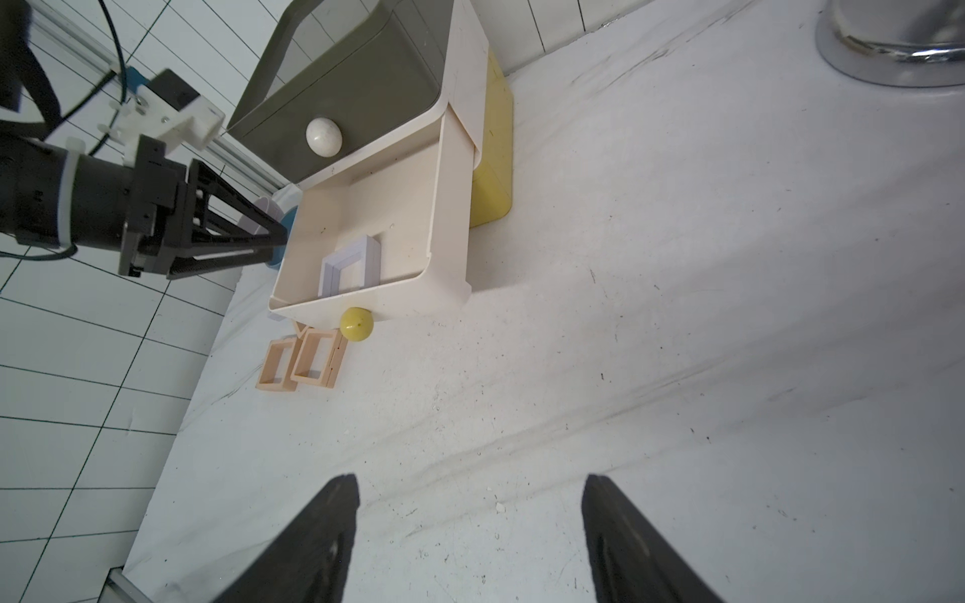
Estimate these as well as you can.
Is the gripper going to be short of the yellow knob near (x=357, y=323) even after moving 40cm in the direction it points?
No.

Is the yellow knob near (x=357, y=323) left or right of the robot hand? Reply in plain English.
Left!

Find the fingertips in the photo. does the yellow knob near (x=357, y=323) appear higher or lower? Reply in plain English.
The yellow knob near (x=357, y=323) is higher in the photo.

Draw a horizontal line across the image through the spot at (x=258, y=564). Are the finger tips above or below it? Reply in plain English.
In the image, the finger tips are above the spot at (x=258, y=564).

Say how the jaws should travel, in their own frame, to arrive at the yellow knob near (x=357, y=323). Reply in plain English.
It's 9.9cm to the left, 5.6cm down and 18.7cm forward.

